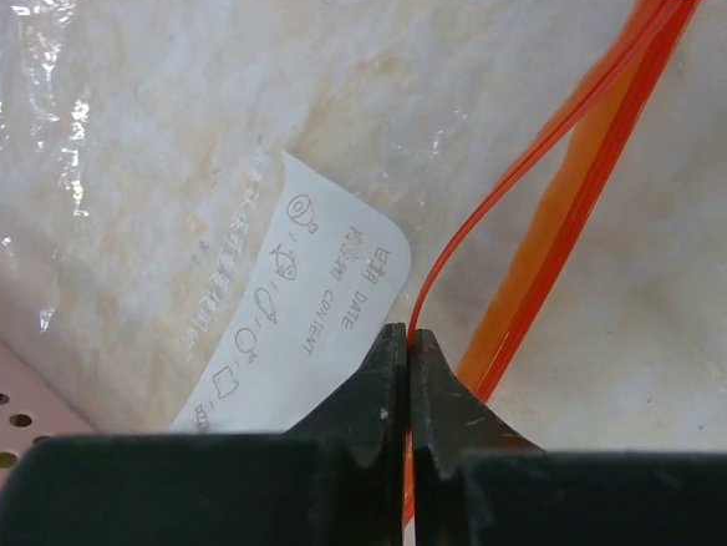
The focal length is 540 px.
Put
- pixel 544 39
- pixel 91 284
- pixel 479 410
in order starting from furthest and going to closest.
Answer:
pixel 91 284 > pixel 544 39 > pixel 479 410

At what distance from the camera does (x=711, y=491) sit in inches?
1.17

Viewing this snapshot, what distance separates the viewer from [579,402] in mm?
153

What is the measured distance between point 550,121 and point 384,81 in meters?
0.051

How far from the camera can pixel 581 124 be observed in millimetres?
139

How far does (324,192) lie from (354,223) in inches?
0.57

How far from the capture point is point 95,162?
0.722 ft

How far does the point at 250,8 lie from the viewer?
0.582 ft

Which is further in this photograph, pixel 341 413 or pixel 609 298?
pixel 609 298

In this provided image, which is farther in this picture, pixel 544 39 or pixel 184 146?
pixel 184 146

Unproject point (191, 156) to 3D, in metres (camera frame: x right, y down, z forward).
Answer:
(-0.062, -0.042, 0.199)

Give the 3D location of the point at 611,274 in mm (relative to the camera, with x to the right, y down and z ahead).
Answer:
(68, 1, 143)

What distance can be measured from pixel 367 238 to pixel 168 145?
0.281ft

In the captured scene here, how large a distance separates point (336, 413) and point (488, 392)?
8.7 centimetres

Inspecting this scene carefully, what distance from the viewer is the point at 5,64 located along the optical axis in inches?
9.16

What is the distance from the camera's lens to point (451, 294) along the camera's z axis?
0.164m

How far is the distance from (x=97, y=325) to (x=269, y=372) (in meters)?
0.087

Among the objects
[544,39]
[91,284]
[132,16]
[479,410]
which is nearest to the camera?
[479,410]

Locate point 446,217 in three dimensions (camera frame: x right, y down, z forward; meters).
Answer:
(0.025, -0.017, 0.161)

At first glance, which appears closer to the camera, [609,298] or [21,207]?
[609,298]

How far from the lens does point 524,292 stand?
15.3 cm

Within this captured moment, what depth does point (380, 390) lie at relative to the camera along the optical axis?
96mm

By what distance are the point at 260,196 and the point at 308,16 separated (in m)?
0.060
